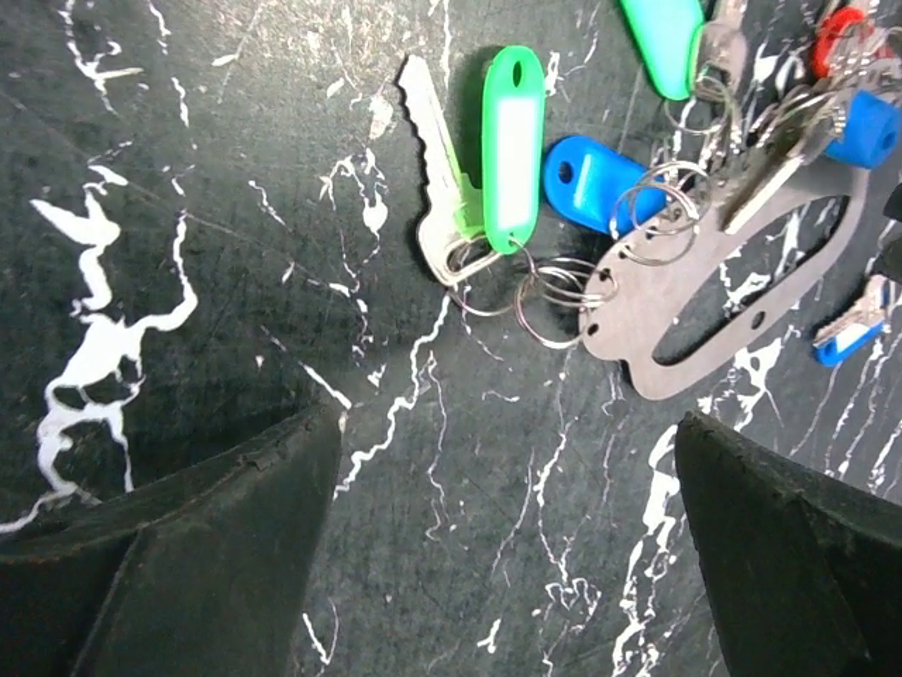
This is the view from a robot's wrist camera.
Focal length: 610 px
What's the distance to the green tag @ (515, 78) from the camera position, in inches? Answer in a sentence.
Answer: The green tag @ (515, 78) lies at roughly 5.6 inches from the camera.
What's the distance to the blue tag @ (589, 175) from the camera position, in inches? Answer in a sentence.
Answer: The blue tag @ (589, 175) lies at roughly 6.3 inches from the camera.
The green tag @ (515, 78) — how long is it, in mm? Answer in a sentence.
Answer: The span of the green tag @ (515, 78) along its longest direction is 48 millimetres.
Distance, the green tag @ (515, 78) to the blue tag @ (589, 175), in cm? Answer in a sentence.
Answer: As the crow flies, the green tag @ (515, 78) to the blue tag @ (589, 175) is 3.2 centimetres.
